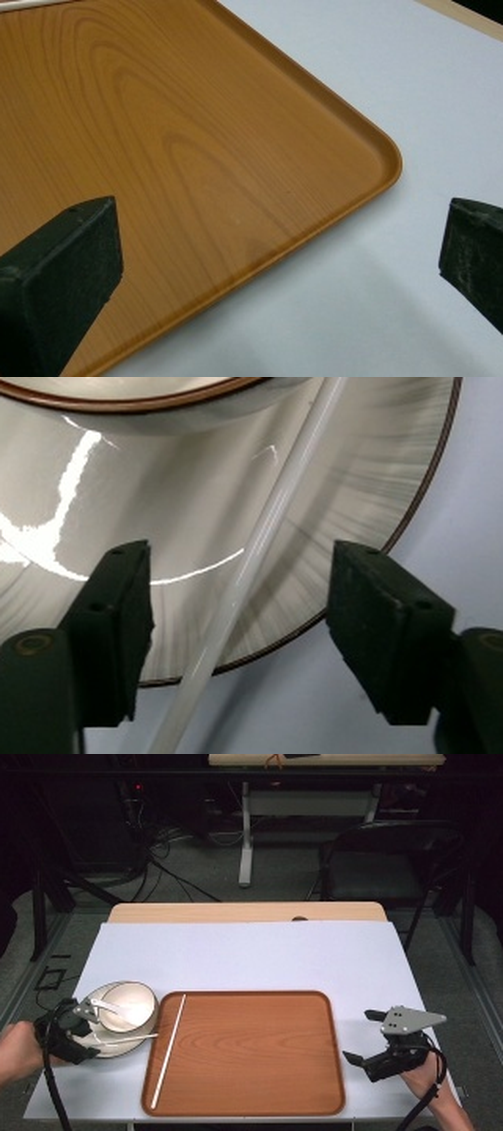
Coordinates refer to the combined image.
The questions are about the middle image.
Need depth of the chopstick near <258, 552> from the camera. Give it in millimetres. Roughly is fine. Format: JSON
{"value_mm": 133}
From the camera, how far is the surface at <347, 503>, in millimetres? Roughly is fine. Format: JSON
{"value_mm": 124}
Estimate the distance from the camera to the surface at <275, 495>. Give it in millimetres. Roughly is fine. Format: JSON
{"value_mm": 133}
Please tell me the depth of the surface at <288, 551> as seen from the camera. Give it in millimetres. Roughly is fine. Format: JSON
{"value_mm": 130}
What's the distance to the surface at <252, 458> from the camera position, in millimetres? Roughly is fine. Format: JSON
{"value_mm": 133}
